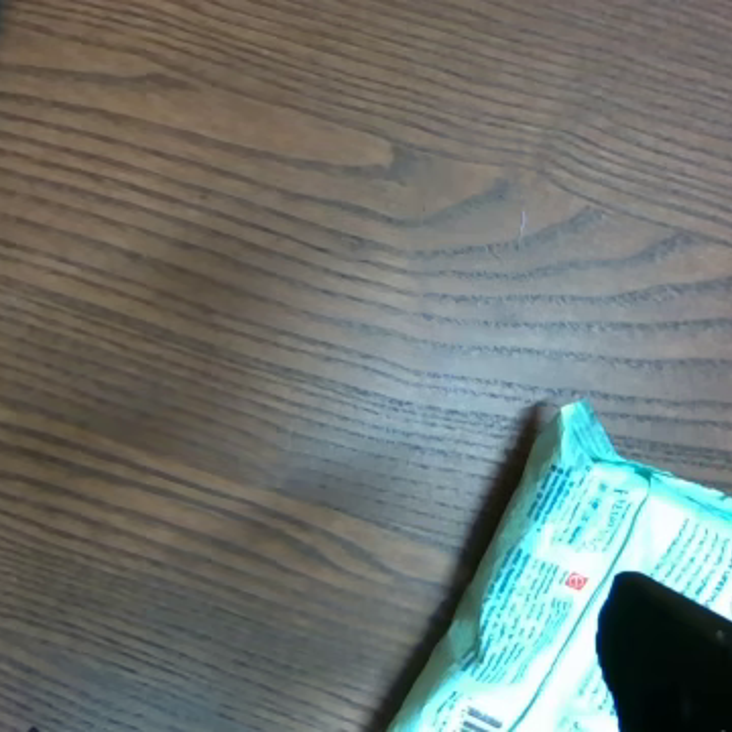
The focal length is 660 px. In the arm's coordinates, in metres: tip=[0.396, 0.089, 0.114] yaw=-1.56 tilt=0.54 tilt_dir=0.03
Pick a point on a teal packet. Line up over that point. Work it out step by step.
Teal packet: pixel (604, 517)
Spot straight below the gripper: (280, 502)
Offset right in the image: about 0.090 m
Offset up in the image: about 0.000 m
Image right, in the arm's axes = (cos(yaw), sin(yaw)) = (cos(-1.56), sin(-1.56)) = (0.011, -1.000)
Image up, in the arm's axes = (-sin(yaw), cos(yaw)) = (1.000, 0.011)
Move = offset right * image right + offset up * image up = 0.090 * (0.011, -1.000) + 0.000 * (1.000, 0.011) = (0.001, -0.090) m
New position = tip + move = (0.396, 0.089) + (0.001, -0.090) = (0.397, -0.001) m
Distance to move = sqrt(0.001^2 + (-0.090)^2) = 0.090 m
Lined up before the move (within 0.02 m)? 0.090 >= 0.02, so no
